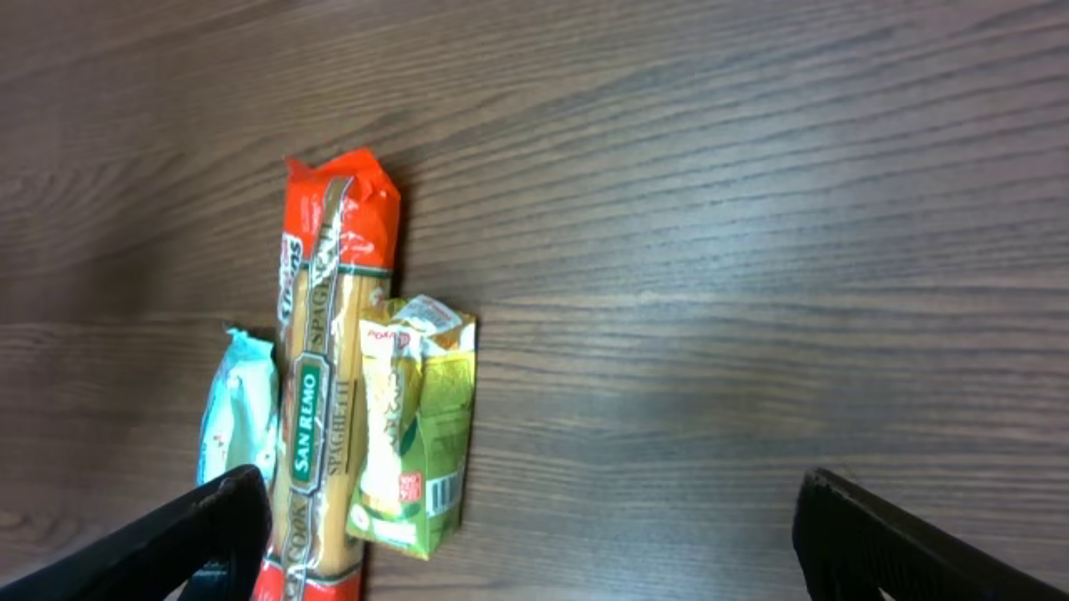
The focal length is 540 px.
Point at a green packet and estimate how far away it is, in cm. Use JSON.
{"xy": [418, 336], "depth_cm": 28.3}
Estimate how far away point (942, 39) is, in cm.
24.2
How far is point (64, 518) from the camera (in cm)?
43.6
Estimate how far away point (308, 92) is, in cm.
35.7
